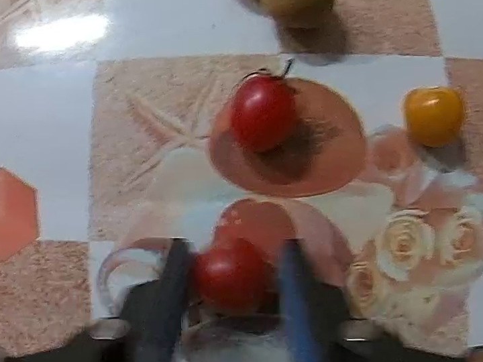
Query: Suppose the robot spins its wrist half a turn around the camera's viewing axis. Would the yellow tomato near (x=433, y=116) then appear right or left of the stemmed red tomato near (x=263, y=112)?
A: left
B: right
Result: A
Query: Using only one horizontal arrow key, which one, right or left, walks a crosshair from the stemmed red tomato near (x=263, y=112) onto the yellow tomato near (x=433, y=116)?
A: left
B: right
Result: B
